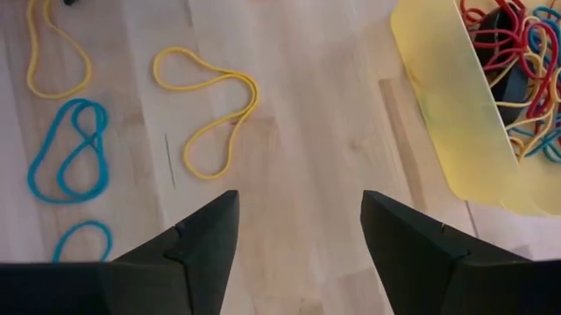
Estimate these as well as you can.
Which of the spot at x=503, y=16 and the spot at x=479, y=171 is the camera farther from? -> In terms of distance to the camera, between the spot at x=503, y=16 and the spot at x=479, y=171 the larger belongs to the spot at x=503, y=16.
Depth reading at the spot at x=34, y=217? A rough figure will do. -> The spot at x=34, y=217 lies at roughly 7 inches from the camera.
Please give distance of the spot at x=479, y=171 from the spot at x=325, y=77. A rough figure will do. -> The estimated distance from the spot at x=325, y=77 to the spot at x=479, y=171 is 5 inches.
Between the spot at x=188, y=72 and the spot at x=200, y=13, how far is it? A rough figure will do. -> The real-world distance between the spot at x=200, y=13 and the spot at x=188, y=72 is approximately 2 inches.
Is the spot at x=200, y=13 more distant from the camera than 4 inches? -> Yes
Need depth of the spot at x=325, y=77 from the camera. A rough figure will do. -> The image puts the spot at x=325, y=77 at a depth of 9 inches.
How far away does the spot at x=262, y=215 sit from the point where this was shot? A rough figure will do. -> The image puts the spot at x=262, y=215 at a depth of 8 inches.
